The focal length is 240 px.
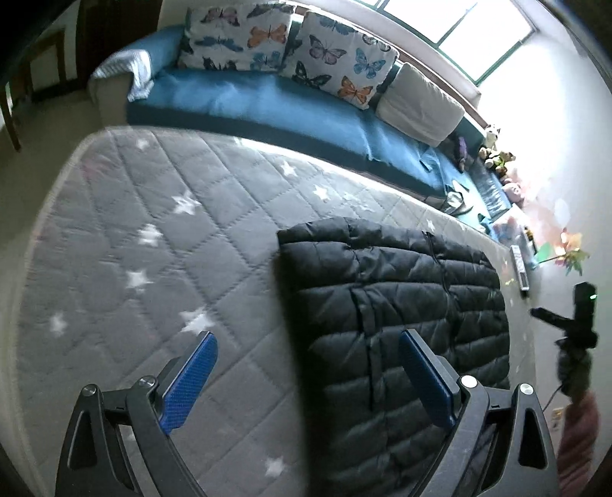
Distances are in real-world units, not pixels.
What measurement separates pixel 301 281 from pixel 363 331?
0.281 feet

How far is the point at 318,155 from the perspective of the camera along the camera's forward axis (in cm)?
107.6

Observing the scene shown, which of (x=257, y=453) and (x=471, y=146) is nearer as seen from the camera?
(x=257, y=453)

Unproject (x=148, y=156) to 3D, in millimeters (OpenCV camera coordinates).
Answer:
(-218, -153, 249)

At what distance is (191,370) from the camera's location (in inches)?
3.30

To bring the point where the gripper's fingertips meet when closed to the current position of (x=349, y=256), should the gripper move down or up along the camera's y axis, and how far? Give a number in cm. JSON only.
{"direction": "up", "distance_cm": 4.6}

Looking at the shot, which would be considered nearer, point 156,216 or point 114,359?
point 114,359

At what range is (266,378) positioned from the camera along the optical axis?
21.9 cm

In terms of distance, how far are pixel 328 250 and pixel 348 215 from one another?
0.118 metres

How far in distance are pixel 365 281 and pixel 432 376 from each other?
19.8 cm

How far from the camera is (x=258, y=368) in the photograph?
220 millimetres

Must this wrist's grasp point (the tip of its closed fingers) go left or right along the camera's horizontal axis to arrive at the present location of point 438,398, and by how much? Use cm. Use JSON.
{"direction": "right", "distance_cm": 5.1}

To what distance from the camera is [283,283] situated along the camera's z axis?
0.871ft

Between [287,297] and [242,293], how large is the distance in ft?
0.164

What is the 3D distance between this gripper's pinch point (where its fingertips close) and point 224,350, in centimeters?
12.3

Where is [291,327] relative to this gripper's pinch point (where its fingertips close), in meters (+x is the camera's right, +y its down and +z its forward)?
(-0.014, 0.032, 0.118)

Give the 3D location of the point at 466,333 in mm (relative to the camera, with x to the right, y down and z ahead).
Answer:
(277, 115, 317)

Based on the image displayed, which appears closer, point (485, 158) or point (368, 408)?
point (368, 408)

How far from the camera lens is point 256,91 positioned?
0.996 m

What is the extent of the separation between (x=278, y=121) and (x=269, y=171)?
0.846 meters

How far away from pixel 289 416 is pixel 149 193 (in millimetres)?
303

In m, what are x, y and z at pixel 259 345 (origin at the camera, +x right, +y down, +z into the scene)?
(-0.046, 0.082, 0.230)

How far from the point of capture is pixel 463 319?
324mm

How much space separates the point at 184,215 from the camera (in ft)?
0.797

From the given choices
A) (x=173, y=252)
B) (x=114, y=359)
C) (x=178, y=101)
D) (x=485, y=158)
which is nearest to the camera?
(x=114, y=359)

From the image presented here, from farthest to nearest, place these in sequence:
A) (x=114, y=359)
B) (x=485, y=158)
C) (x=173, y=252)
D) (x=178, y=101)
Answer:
(x=485, y=158)
(x=178, y=101)
(x=173, y=252)
(x=114, y=359)

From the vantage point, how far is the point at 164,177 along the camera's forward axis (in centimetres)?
24.9
